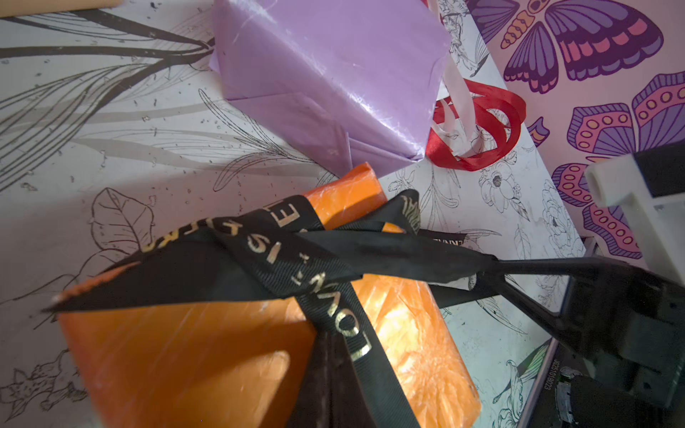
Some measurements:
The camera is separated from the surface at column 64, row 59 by 14 centimeters.
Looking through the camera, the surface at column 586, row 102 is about 39 centimeters away.
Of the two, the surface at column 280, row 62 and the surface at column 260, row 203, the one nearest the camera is the surface at column 280, row 62.
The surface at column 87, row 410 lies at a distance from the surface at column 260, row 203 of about 13 centimeters.
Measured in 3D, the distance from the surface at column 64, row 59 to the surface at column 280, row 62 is 13 centimeters.
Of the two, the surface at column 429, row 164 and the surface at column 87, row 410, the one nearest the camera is the surface at column 87, row 410.
